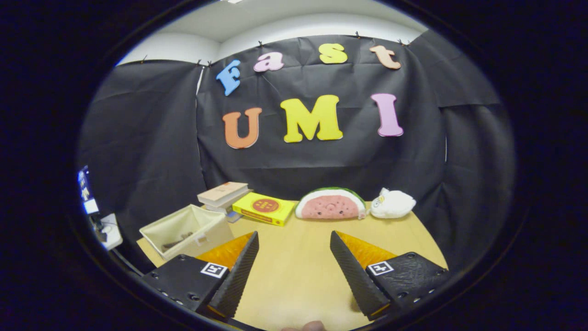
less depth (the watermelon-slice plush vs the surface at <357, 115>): watermelon-slice plush
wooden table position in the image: <303, 271>
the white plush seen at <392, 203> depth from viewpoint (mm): 504
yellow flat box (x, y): <263, 208>
